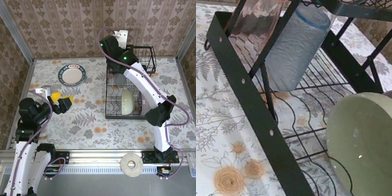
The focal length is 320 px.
The distance separating the pinkish tumbler located at (258, 10) and the spot at (207, 189) is roughly 27.1 cm.
The depth of the cream-green bowl located at (375, 147) is 47.7 cm.
Measured in 3D, the distance from the spot at (314, 156) to the cream-green bowl located at (375, 147) is 9.9 cm.
Seen from the camera, the pinkish tumbler located at (258, 10) lies at a depth of 48.9 cm.
From where the picture was taken, the spot at (314, 156) is about 51.6 cm away.
